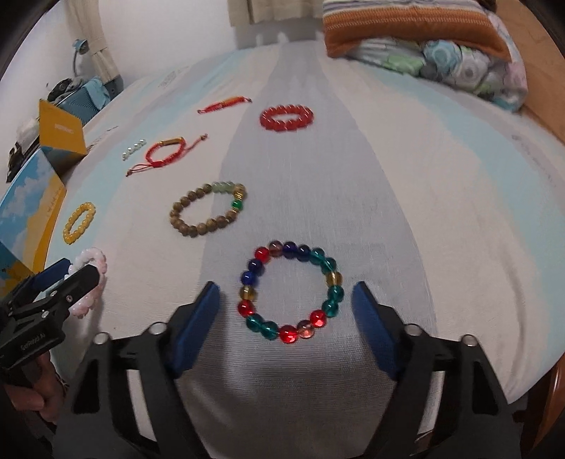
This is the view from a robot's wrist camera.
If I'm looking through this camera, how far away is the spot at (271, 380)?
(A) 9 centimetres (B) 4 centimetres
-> (A)
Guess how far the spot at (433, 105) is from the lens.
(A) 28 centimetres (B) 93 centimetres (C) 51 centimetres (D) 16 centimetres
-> (A)
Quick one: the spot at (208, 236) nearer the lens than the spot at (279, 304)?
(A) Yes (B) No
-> (B)
